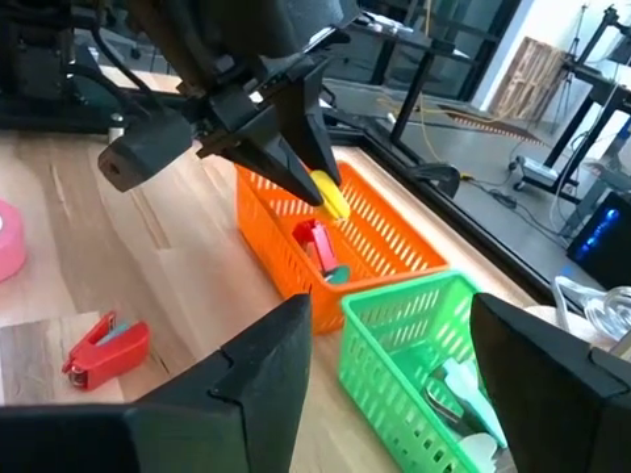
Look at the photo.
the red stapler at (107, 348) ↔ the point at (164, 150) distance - 4in
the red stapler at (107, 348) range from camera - 9in
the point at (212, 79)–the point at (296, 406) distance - 8in
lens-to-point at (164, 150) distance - 8in
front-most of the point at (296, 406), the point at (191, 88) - The point at (296, 406)
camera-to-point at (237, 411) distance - 2in
